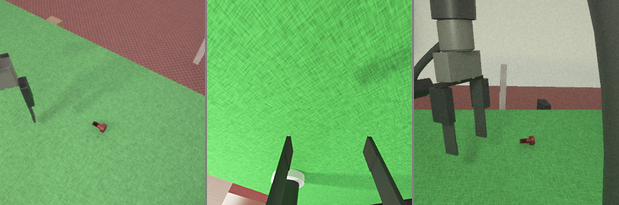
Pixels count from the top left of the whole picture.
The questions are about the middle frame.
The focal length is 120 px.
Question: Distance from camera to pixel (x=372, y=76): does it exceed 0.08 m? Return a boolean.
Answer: True

